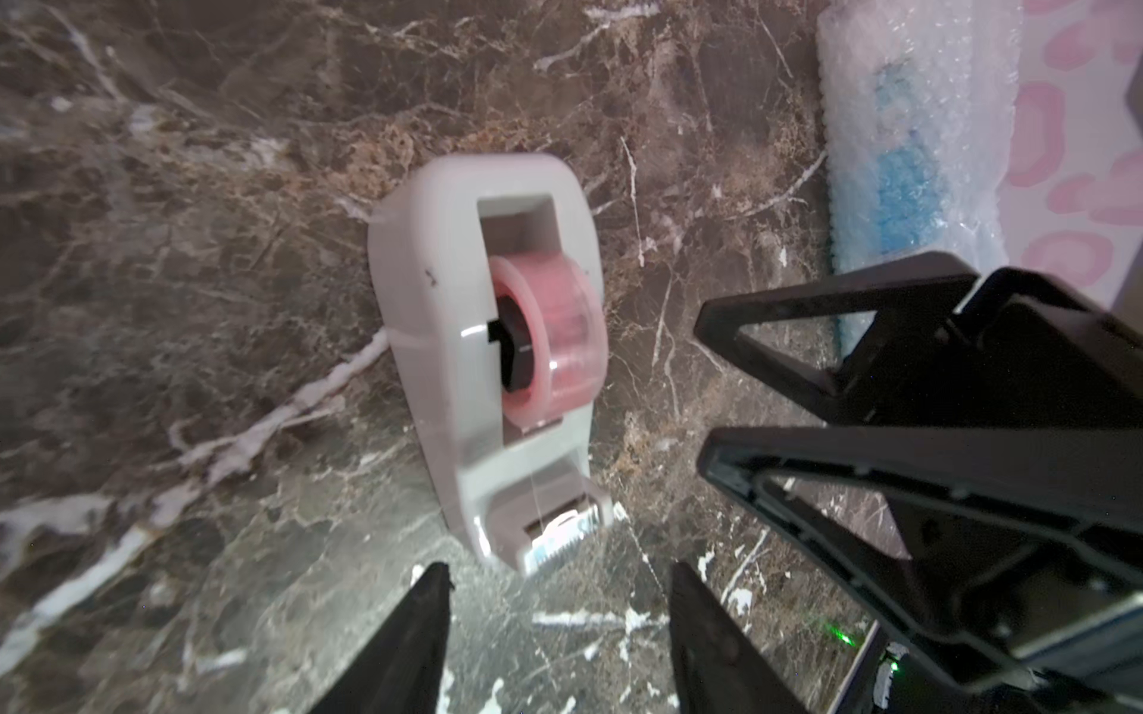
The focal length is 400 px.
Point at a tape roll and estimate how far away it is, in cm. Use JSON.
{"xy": [542, 281], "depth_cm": 10.2}
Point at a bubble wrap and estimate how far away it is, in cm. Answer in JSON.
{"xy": [918, 60], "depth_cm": 23.5}
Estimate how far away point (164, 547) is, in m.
0.11
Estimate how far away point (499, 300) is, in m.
0.10
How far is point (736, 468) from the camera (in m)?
0.10
